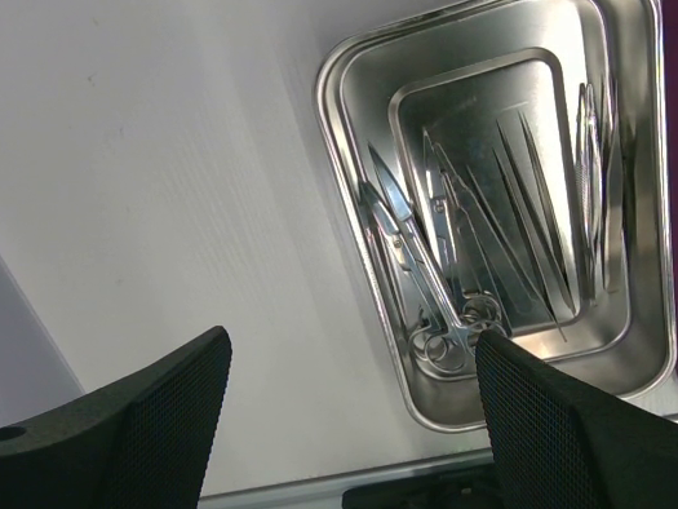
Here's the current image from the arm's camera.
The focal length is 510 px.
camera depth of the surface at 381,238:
30.6 cm
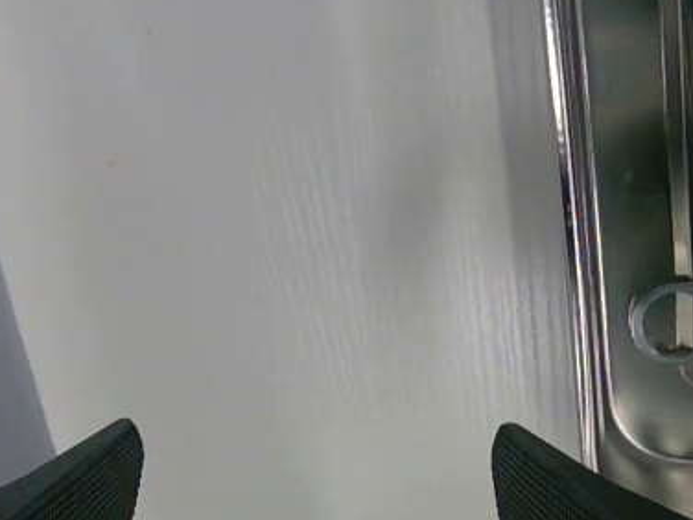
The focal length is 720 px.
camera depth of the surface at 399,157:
25.5 cm
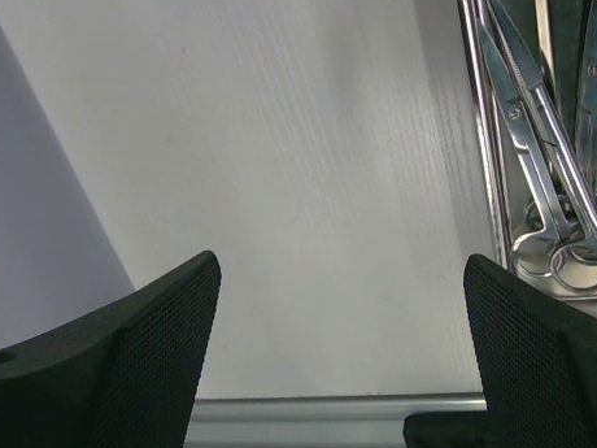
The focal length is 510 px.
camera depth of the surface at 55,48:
28.7 cm
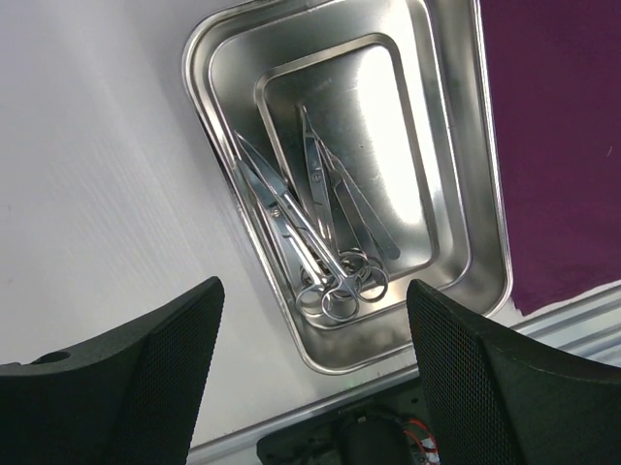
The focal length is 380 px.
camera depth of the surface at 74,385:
5.9 cm
